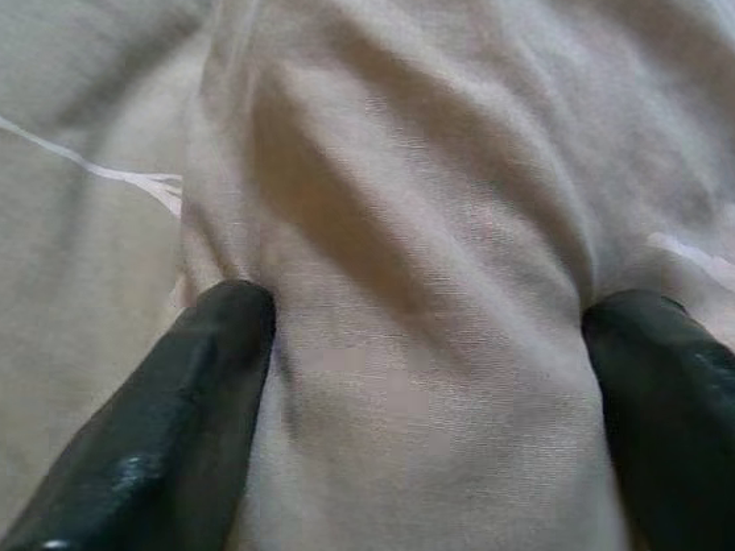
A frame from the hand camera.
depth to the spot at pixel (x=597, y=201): 0.09 meters
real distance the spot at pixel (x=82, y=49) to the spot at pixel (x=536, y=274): 0.13 meters
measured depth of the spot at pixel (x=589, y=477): 0.07 meters
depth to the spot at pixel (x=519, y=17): 0.09 meters
